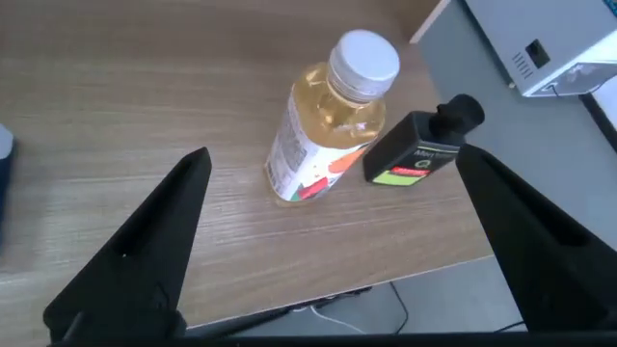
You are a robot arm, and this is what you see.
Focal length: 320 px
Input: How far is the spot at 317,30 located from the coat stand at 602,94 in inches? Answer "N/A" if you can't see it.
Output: N/A
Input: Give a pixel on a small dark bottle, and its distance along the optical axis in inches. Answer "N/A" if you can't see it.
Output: 419,149, 11.8 in
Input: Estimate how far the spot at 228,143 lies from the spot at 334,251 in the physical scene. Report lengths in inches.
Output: I'd say 6.3 in.
